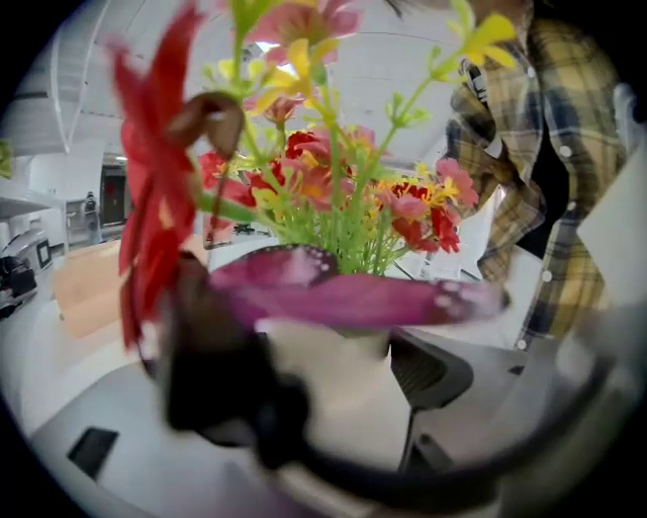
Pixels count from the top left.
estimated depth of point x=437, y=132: 2.0 m
